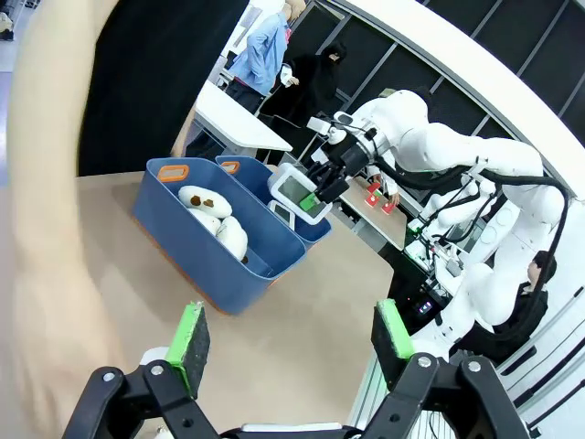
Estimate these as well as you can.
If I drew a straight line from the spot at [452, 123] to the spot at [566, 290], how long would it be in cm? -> 259 cm
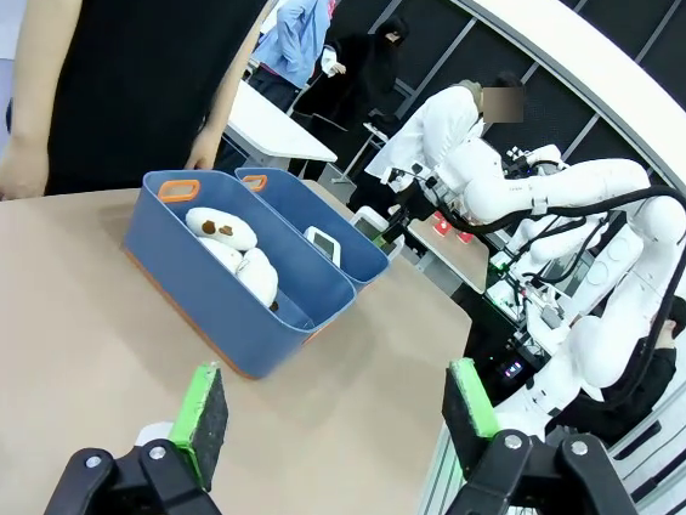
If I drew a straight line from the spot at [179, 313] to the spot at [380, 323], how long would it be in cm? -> 40 cm
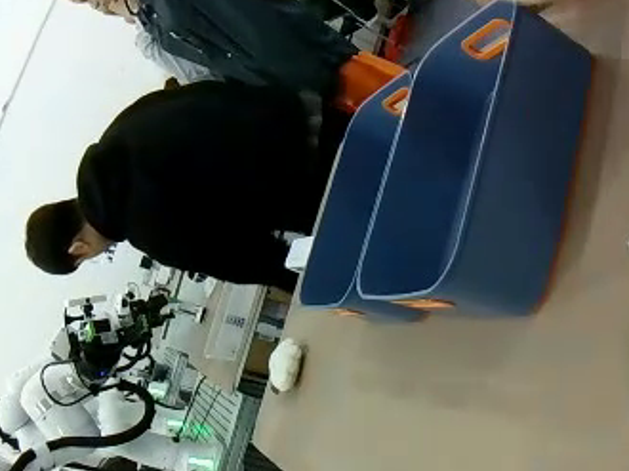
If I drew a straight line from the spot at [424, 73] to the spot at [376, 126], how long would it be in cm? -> 19 cm
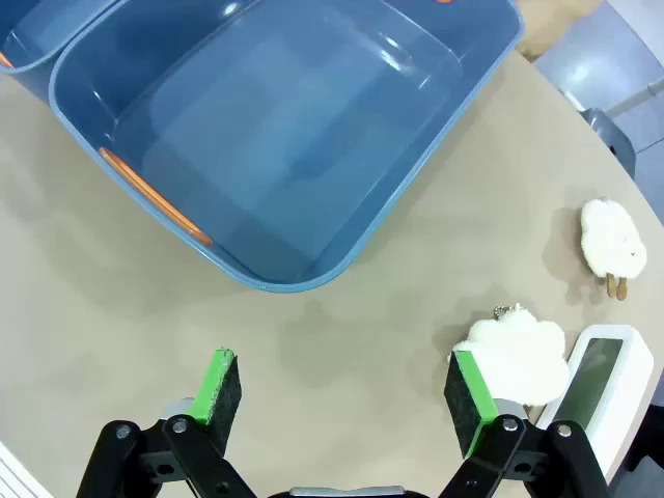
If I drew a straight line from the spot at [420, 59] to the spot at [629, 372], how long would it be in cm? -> 31 cm
